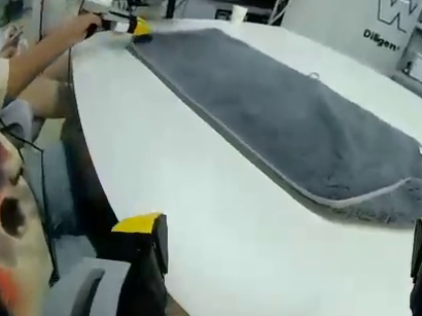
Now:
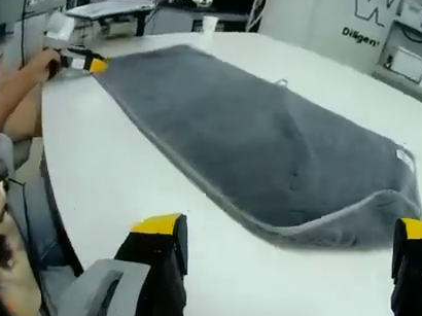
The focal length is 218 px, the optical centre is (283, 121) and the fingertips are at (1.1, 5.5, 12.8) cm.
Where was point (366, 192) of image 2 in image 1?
[395, 177]
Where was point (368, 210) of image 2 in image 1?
[400, 193]
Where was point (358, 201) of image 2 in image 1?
[391, 184]
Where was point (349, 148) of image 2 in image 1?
[378, 140]
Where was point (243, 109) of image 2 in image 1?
[281, 94]
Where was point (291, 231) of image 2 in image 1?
[333, 203]
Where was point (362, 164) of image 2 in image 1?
[390, 154]
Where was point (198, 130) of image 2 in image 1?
[239, 107]
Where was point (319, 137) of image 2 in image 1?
[352, 127]
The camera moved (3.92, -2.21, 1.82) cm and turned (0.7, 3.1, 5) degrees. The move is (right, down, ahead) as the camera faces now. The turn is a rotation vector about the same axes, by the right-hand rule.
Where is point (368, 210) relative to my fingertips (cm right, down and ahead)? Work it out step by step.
Match in image 1: (400, 193)
Lens distortion: large, but it has little effect on this depth
Corrected for the turn = (400, 193) rotated by (-0.7, -3.1, -5) degrees = (391, 184)
Shift in y = 184 - 210 = -26 px
Pixels from centre = 184 - 121 = 63 px
Depth = (focal length × move down - pixels from centre × move ahead) / shift = (218 × (-2.21) - 63 × 1.82) / (-26) = (-481.78 - 114.66) / (-26) = -596.44 / (-26) = 22.9 cm
Right of the camera ≈ 10.1 cm
Down from the camera ≈ 10.6 cm
From the fingertips = (right, down, depth) - fingertips = (10.1, 10.6, 22.9) - (1.1, 5.5, 12.8) = (9.0, 5.1, 10.1) cm
If I closed now, would that point be between the fingertips? no
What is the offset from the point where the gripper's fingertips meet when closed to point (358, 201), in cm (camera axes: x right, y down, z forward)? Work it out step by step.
Match in image 1: (391, 184)
Lens distortion: large, but it has little effect on this depth
Corrected for the turn = (391, 184) rotated by (-0.7, -3.1, -5) degrees = (382, 176)
Shift in y = 176 - 201 = -25 px
Pixels from centre = 176 - 121 = 55 px
Depth = (focal length × move down - pixels from centre × move ahead) / shift = (218 × (-2.21) - 55 × 1.82) / (-25) = (-481.78 - 100.1) / (-25) = -581.88 / (-25) = 23.3 cm
Right of the camera ≈ 8.8 cm
Down from the camera ≈ 9.4 cm
From the fingertips = (right, down, depth) - fingertips = (8.8, 9.4, 23.3) - (1.1, 5.5, 12.8) = (7.7, 3.9, 10.5) cm
If I closed now, would that point be between the fingertips? no
